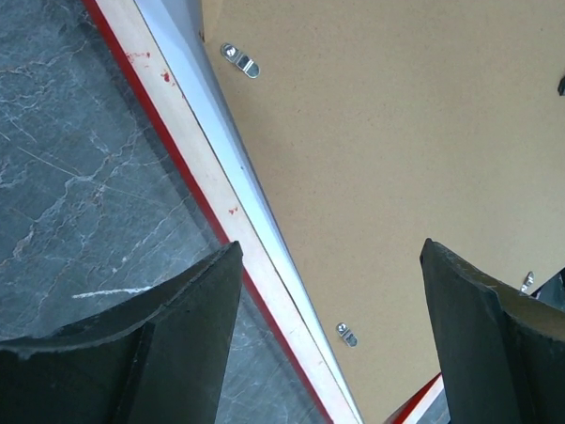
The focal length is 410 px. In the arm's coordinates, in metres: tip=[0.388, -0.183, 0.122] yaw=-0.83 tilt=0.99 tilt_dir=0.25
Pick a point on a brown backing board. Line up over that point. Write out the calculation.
Brown backing board: at (415, 136)
Spot straight below the gripper: (231, 224)
Offset right in the image ≈ 0.136 m
Offset up in the image ≈ 0.056 m
Image right, in the arm's axes = (cos(yaw), sin(yaw)) = (cos(-0.83), sin(-0.83)) = (0.675, -0.738)
Image up, in the arm's axes = (-sin(yaw), cos(yaw)) = (0.738, 0.675)
Move = offset right × image right + offset up × image up = 0.136 × (0.675, -0.738) + 0.056 × (0.738, 0.675) = (0.133, -0.063) m
Goal = tip + move = (0.388, -0.183) + (0.133, -0.063) = (0.521, -0.246) m
Distance to move = √(0.133² + (-0.063)²) = 0.147 m
Already lined up (within 0.02 m)? 0.147 ≥ 0.02, so no
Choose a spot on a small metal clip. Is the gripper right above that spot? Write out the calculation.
Small metal clip: at (236, 56)
Spot straight below the gripper: (231, 224)
Offset right in the image ≈ 0.002 m
Offset up in the image ≈ 0.092 m
Image right, in the arm's axes = (cos(yaw), sin(yaw)) = (cos(-0.83), sin(-0.83)) = (0.675, -0.738)
Image up, in the arm's axes = (-sin(yaw), cos(yaw)) = (0.738, 0.675)
Move = offset right × image right + offset up × image up = 0.002 × (0.675, -0.738) + 0.092 × (0.738, 0.675) = (0.069, 0.061) m
Goal = tip + move = (0.388, -0.183) + (0.069, 0.061) = (0.457, -0.122) m
Distance to move = √(0.069² + 0.061²) = 0.092 m
Lined up (within 0.02 m)? 0.092 ≥ 0.02, so no
